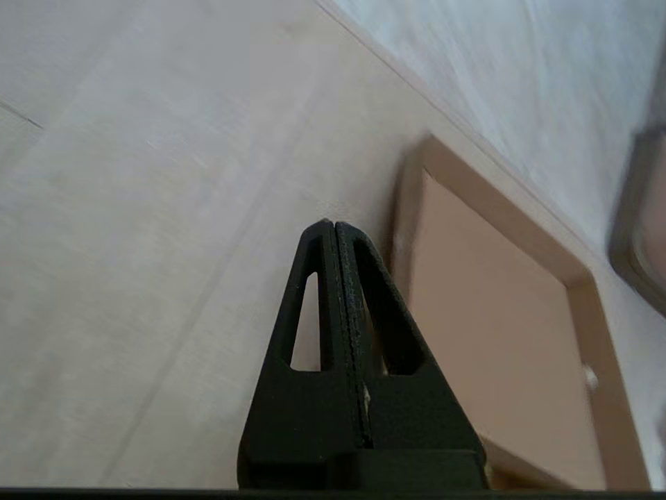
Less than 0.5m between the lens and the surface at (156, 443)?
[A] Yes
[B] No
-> [A]
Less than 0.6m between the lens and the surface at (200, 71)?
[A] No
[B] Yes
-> [B]
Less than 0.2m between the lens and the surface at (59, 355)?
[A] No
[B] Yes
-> [A]
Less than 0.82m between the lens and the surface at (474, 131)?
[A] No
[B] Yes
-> [B]
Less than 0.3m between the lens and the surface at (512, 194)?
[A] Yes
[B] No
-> [B]
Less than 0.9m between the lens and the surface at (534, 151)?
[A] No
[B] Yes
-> [B]
